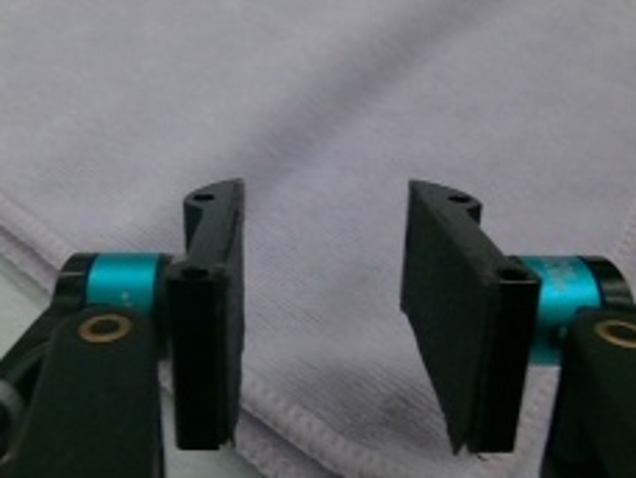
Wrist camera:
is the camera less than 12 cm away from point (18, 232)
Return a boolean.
false
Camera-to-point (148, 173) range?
16.6 cm
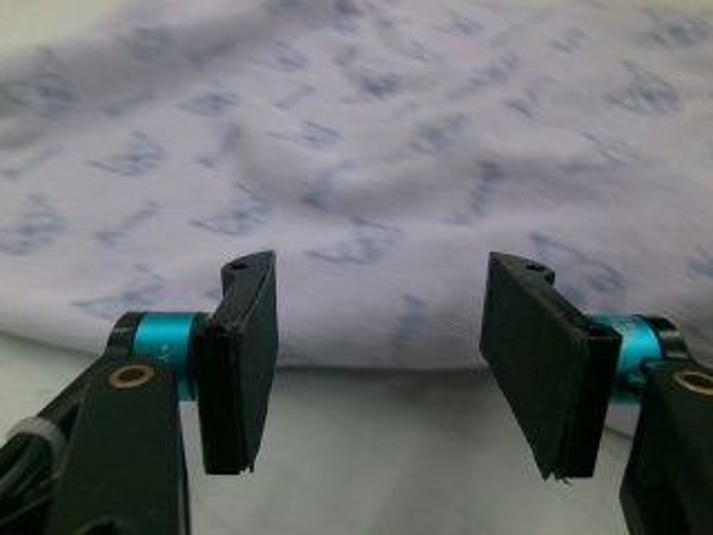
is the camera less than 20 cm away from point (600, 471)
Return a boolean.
true
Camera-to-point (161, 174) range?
20.2 cm
